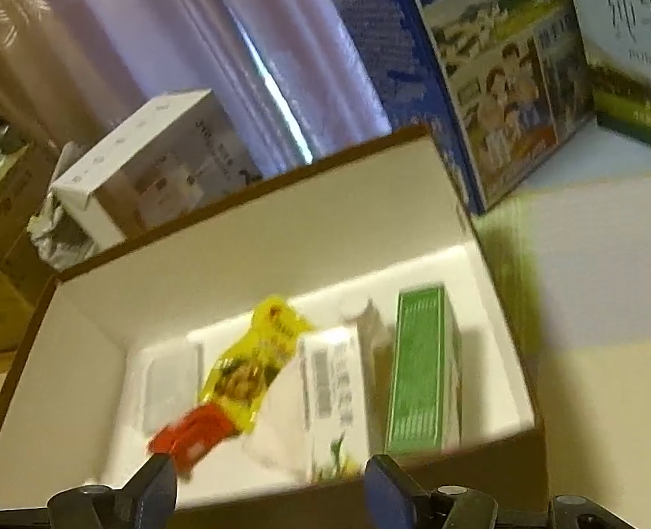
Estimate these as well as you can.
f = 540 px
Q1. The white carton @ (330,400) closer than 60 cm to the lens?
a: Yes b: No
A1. a: Yes

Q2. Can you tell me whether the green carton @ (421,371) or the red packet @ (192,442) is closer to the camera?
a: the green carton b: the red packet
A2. a: the green carton

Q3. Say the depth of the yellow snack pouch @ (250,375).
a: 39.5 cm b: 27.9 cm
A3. a: 39.5 cm

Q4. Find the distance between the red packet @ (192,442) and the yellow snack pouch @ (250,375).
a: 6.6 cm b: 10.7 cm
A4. a: 6.6 cm

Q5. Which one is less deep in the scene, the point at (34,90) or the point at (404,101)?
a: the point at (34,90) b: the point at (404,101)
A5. b: the point at (404,101)

